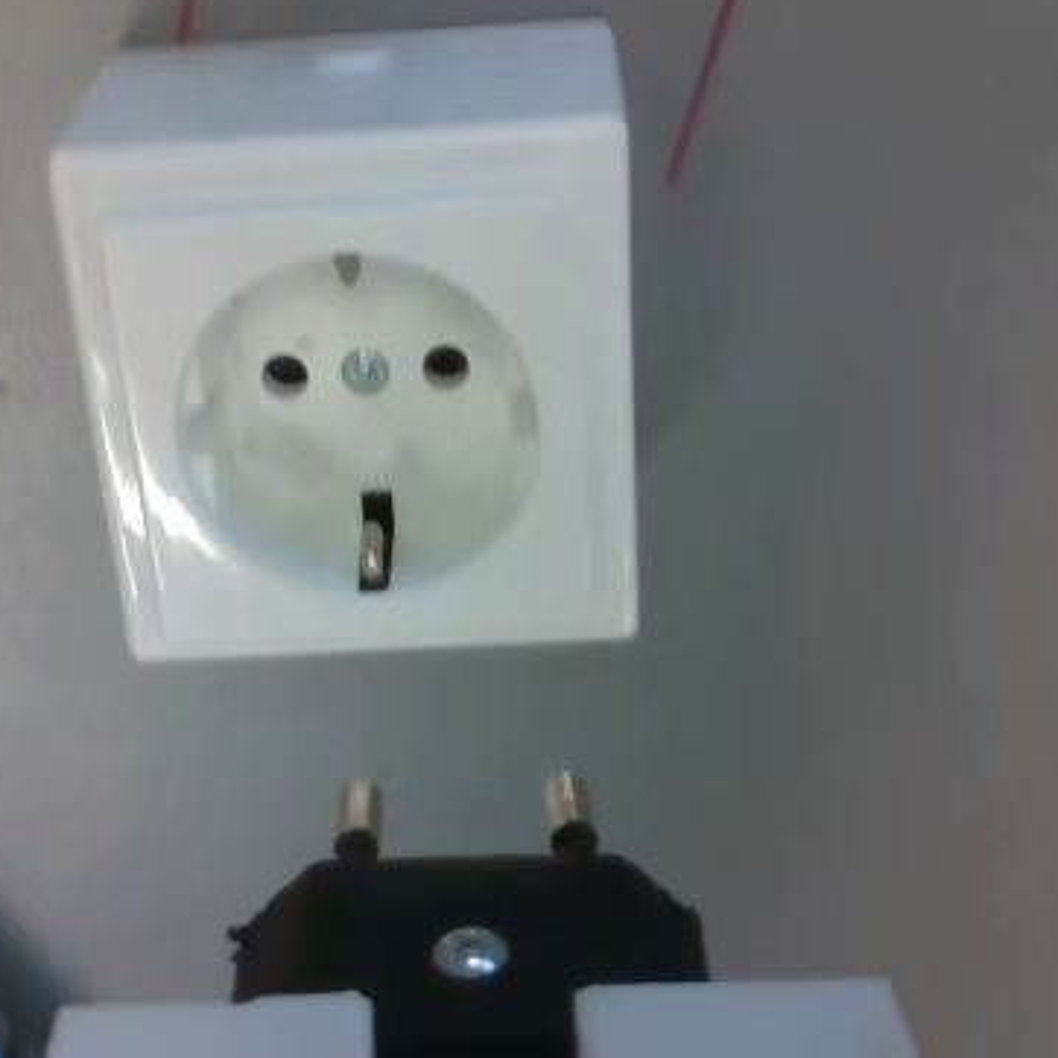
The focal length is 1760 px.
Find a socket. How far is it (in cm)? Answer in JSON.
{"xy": [349, 264], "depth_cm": 18.8}
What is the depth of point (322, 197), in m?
0.181
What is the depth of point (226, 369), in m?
0.199
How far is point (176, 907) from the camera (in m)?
0.286
